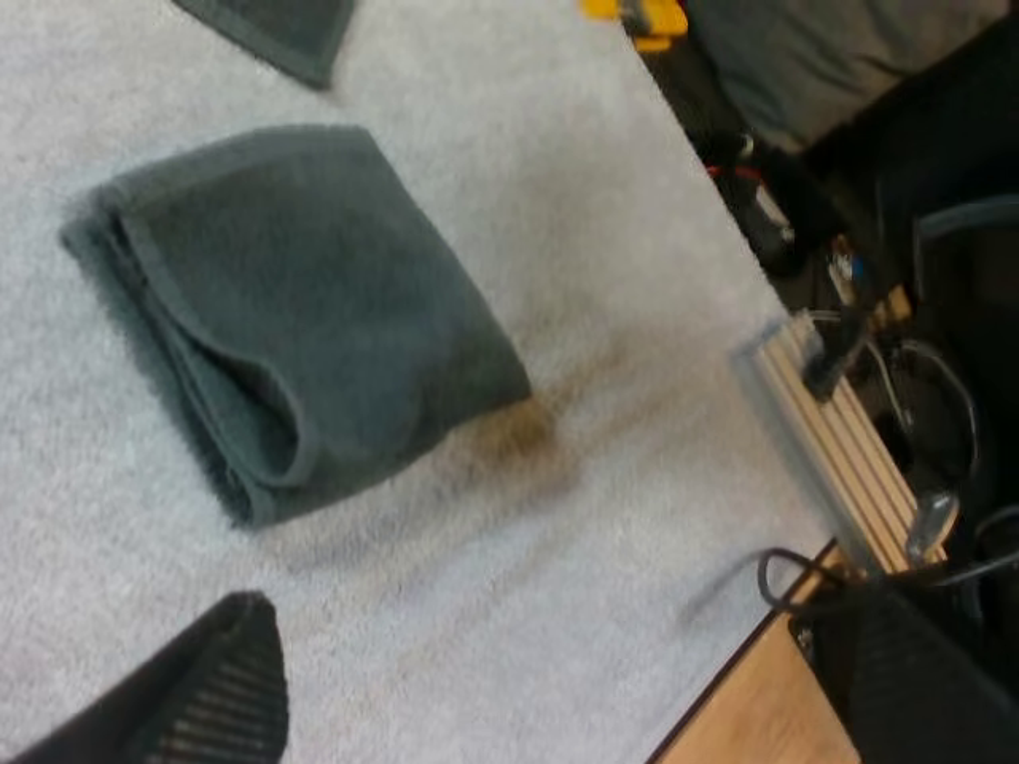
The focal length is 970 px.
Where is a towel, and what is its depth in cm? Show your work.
Position in the image: (327, 338)
Edges: (200, 149), (396, 470)
Size in the image = √((396 - 200)² + (470 - 149)²) = 376 px
Actual size ≈ 14.2 cm
Distance from the camera = focal length × actual size / size in the image = 970 × 14.2 / 376 = 36.6 cm
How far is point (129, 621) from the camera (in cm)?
31.4
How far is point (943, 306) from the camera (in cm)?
127.0
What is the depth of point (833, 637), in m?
0.539
